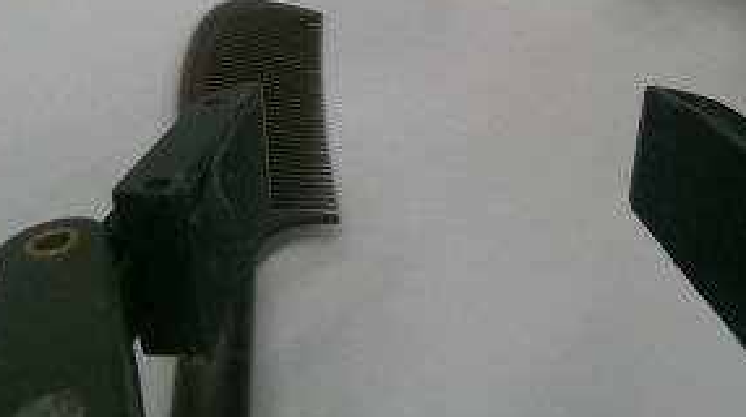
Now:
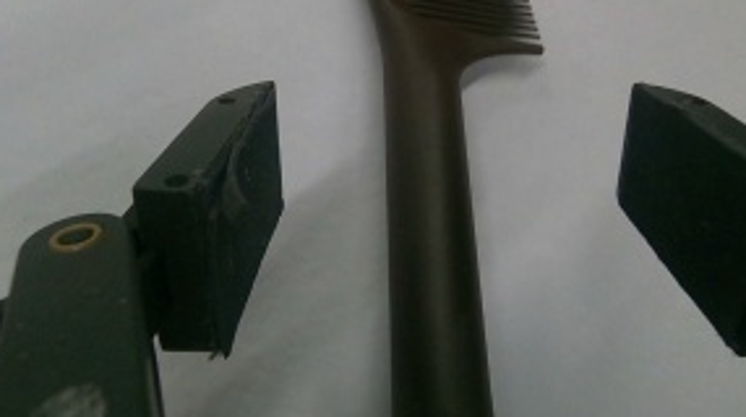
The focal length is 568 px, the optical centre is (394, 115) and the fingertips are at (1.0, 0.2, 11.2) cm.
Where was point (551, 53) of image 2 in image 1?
[351, 220]
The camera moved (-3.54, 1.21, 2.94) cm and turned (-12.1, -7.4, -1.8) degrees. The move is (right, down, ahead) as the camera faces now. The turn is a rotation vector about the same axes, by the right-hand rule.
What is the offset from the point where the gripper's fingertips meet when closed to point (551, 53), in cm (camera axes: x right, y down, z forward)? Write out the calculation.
Same point in image 1: (351, 220)
Lens distortion: small
Without the rotation = (351, 220) rotated by (12.1, 7.4, 1.8) degrees = (423, 98)
Shift in x = 423 - 551 = -128 px
Pixels from centre = 423 - 394 = 29 px
Depth = (focal length * move right - pixels from centre * move ahead) / shift = (568 * (-3.54) - 29 * 2.94) / (-128) = (-2010.72 - 85.26) / (-128) = -2095.98 / (-128) = 16.4 cm
Right of the camera = (x - centre x) * depth / focal length = (551 - 394) * 16.4 / 568 = 4.5 cm
Down from the camera = (y - centre y) * depth / focal length = (53 - 115) * 16.4 / 568 = -1.8 cm
Offset = (right, down, depth) - fingertips = (4.5, -1.8, 16.4) - (1.0, 0.2, 11.2) = (3.5, -2.0, 5.2) cm
Between the fingers? no
